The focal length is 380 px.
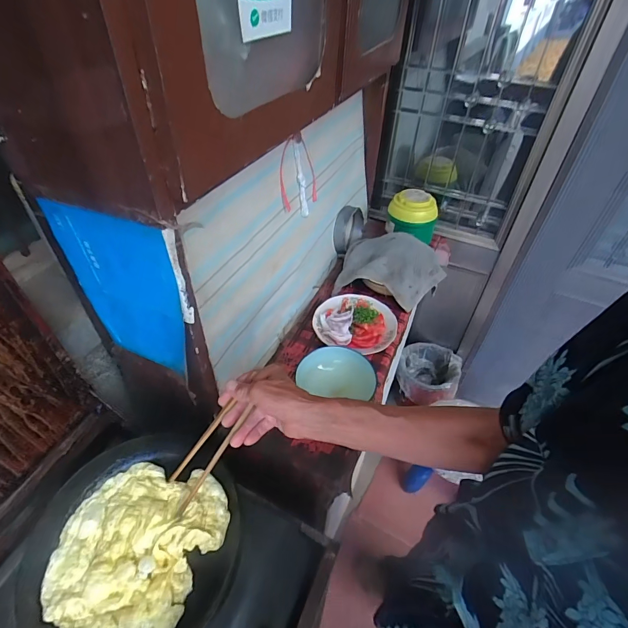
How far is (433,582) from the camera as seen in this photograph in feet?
1.358

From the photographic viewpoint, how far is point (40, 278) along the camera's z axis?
68.9 cm

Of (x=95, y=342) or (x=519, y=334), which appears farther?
(x=519, y=334)

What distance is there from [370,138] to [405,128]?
0.483 ft

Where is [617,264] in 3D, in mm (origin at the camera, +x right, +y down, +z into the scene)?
(866, -140, 1079)

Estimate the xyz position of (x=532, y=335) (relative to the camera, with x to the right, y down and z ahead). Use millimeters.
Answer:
(722, 72, 1248)

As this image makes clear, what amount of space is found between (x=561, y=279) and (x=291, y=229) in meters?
0.874

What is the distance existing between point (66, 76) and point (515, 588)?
0.559 m

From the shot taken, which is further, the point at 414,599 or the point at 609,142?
the point at 609,142

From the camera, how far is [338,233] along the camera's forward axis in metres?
1.058

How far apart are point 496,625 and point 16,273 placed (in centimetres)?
83.7

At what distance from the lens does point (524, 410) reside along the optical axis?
0.380 m

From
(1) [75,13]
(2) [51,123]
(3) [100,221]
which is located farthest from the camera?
(3) [100,221]

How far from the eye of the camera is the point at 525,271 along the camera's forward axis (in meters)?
1.179

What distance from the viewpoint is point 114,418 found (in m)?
0.615

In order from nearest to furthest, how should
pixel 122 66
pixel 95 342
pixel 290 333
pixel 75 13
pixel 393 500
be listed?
pixel 75 13
pixel 122 66
pixel 95 342
pixel 290 333
pixel 393 500

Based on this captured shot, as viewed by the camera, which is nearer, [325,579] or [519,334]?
[325,579]

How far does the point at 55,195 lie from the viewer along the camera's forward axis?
46.1 cm

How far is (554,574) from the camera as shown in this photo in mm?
237

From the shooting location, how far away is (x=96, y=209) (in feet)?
1.453

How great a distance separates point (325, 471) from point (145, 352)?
0.368 m

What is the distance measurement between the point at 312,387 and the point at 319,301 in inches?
12.20

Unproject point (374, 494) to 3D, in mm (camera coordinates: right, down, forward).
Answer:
(215, 639, 1336)
